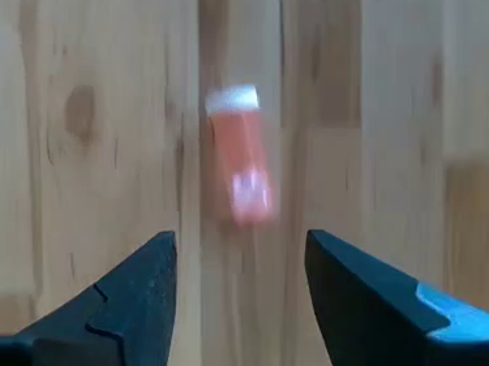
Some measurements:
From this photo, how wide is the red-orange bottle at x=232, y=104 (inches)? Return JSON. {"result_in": 1.0}
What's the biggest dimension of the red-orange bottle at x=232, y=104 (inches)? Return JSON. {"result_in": 2.9}
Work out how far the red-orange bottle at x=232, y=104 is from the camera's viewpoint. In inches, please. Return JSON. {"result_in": 9.0}
